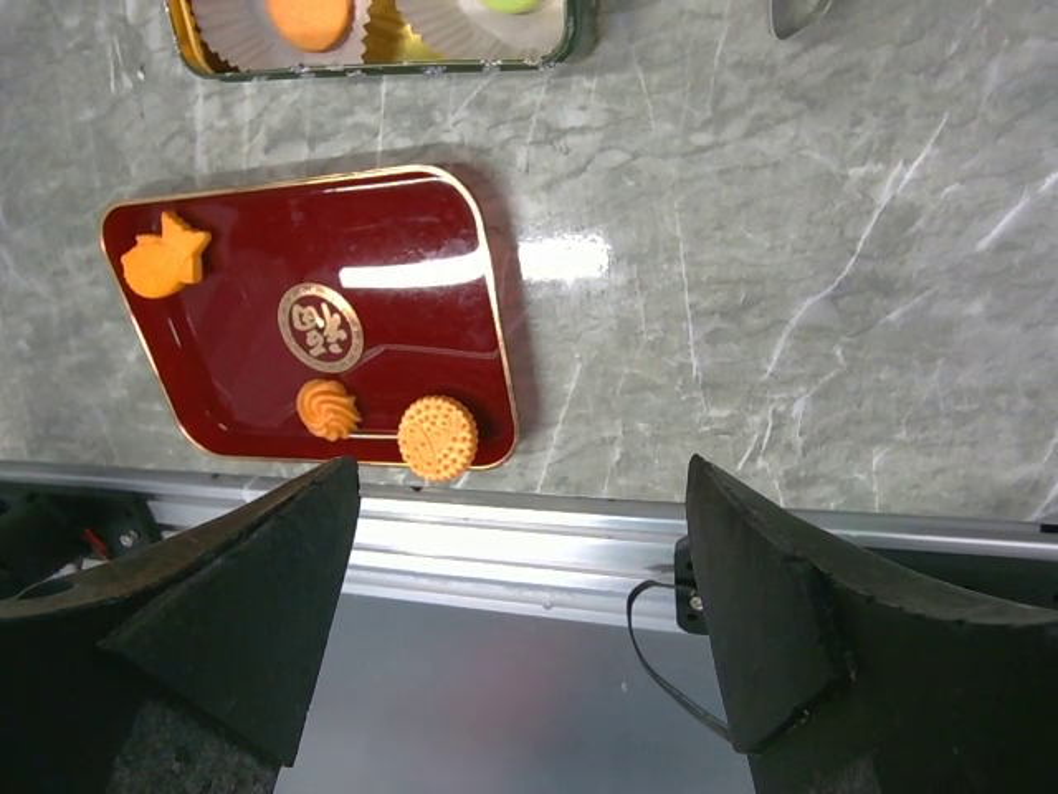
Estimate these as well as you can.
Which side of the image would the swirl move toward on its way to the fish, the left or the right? left
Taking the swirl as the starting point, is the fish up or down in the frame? up
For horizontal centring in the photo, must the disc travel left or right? right
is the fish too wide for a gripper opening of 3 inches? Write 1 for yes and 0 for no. 0
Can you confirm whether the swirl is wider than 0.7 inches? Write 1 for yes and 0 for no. 1
